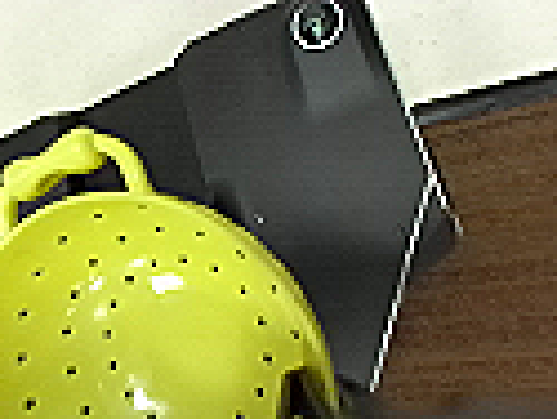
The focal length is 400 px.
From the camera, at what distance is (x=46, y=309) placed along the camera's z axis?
144mm

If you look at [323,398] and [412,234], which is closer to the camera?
[323,398]

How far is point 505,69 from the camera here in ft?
1.843

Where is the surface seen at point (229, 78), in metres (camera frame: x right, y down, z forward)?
(-0.056, -0.151, 0.457)

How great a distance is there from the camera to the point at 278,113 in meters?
0.437

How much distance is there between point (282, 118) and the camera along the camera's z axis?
1.429 feet

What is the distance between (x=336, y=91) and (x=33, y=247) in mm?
348

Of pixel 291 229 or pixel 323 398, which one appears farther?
pixel 291 229

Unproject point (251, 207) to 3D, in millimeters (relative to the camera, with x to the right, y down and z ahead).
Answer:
(-29, -2, 436)

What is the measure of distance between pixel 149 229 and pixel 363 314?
28.6cm

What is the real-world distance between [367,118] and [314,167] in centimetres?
7.2

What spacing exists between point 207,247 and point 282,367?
0.051 m

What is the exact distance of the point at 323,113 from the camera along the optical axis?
16.67 inches

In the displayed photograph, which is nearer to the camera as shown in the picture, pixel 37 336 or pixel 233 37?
pixel 37 336

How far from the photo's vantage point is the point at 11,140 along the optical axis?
57.1 centimetres

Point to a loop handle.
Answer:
[140,171]

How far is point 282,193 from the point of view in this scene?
0.428 metres

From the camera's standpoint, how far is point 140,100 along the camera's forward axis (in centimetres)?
54.3
